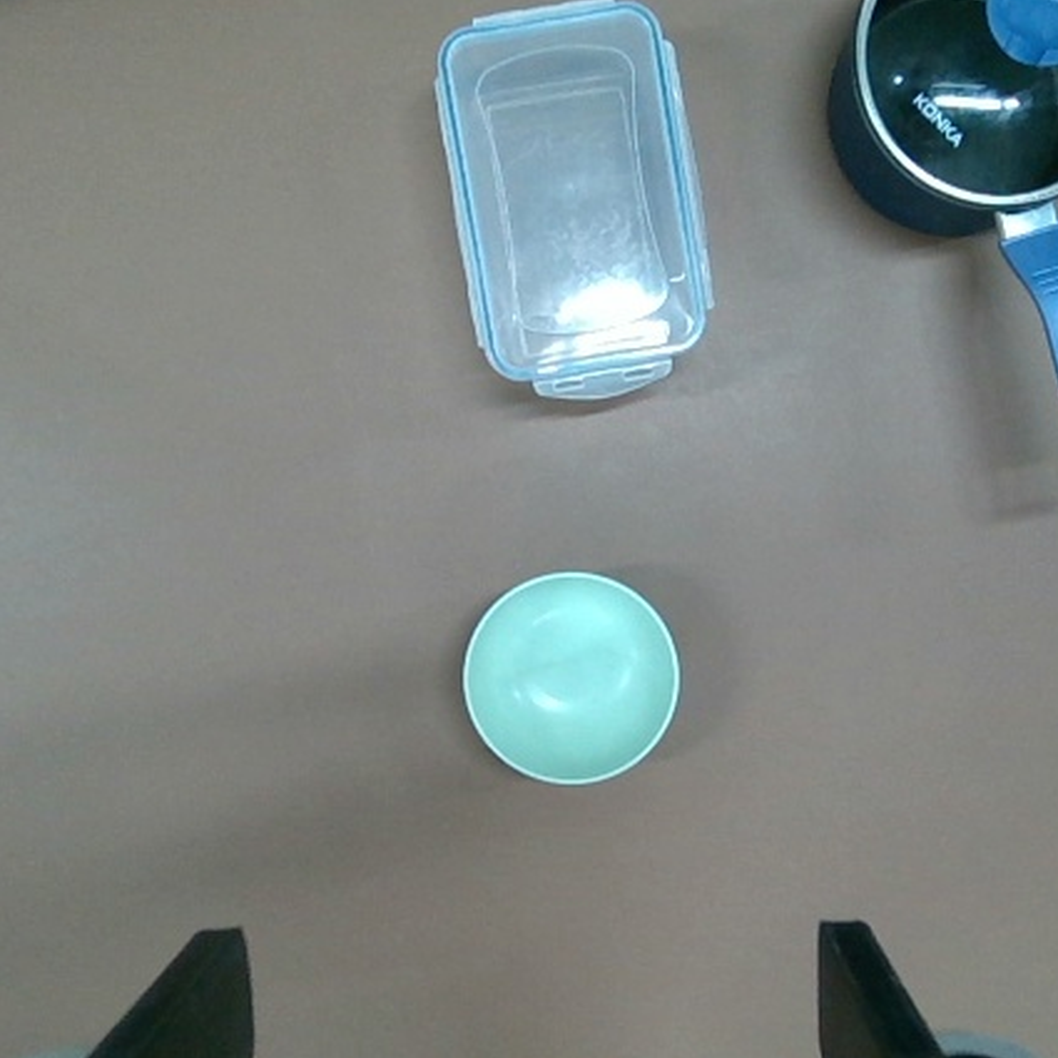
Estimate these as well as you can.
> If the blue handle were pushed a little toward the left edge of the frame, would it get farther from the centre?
no
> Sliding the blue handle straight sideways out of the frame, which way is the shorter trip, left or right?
right
